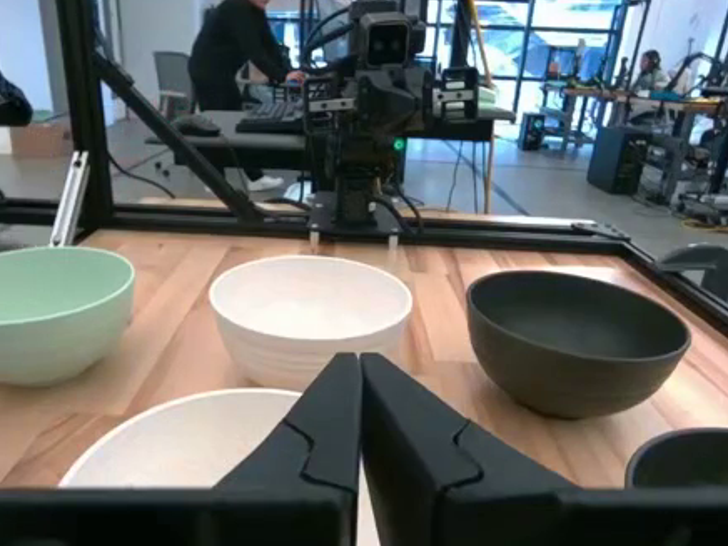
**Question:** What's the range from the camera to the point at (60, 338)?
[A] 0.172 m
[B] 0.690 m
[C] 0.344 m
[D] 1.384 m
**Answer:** [C]

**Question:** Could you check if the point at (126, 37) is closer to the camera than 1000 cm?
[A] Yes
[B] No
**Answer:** [A]

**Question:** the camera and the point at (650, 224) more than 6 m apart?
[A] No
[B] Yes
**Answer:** [A]

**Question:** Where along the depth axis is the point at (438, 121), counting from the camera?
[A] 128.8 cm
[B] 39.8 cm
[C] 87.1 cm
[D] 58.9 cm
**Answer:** [D]

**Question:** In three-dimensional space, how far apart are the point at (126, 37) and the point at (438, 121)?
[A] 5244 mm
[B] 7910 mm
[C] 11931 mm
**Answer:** [A]

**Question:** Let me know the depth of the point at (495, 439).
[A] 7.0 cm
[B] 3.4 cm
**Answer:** [A]

